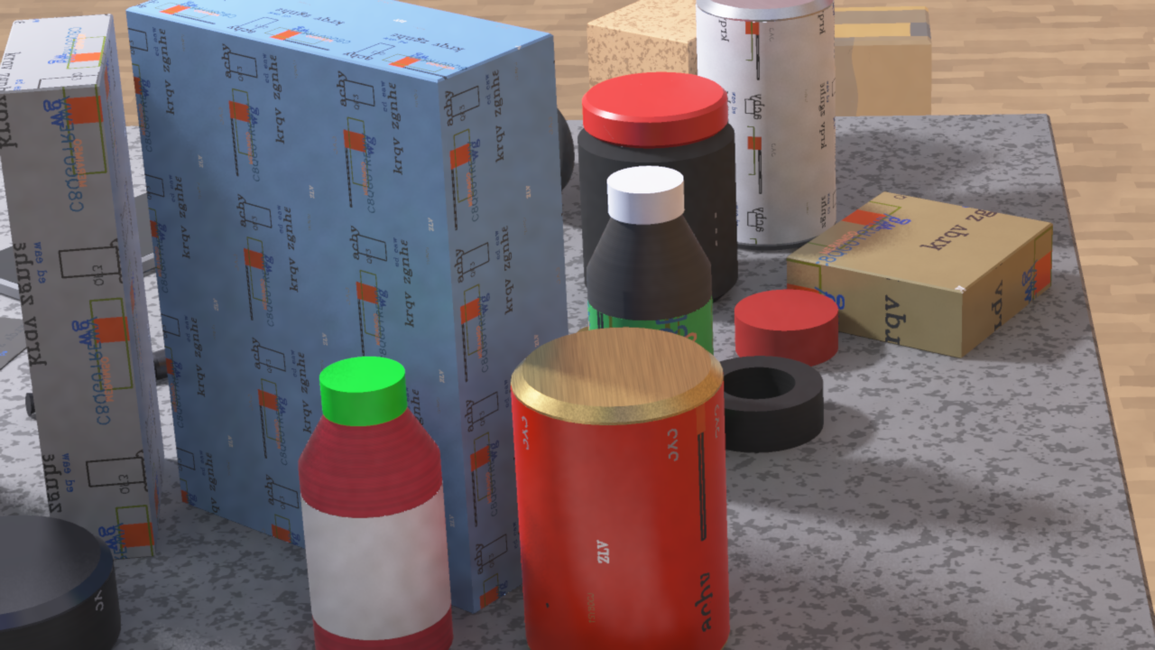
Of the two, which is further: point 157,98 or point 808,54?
point 808,54

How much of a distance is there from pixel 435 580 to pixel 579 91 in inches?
125.74

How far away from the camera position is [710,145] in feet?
4.080

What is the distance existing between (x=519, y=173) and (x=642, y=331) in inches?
2.82

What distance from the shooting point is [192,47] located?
101.6 centimetres

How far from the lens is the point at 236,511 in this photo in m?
1.095

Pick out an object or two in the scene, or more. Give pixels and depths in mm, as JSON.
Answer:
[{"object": "cap", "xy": [787, 326], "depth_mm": 1206}]

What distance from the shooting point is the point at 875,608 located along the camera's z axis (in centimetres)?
101.4

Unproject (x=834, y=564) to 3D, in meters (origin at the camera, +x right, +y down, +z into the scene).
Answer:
(0.098, 0.091, 1.046)

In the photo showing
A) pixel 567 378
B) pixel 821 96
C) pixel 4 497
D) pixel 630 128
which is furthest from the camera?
pixel 821 96

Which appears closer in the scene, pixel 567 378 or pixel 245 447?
pixel 567 378

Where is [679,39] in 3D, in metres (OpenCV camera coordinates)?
(0.050, -0.140, 1.344)

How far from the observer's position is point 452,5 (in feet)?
15.019

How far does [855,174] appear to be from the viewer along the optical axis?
1.426 meters

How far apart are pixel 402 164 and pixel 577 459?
0.402ft

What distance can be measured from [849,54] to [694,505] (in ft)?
6.904

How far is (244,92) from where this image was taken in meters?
1.006

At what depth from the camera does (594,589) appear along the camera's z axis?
0.951 metres
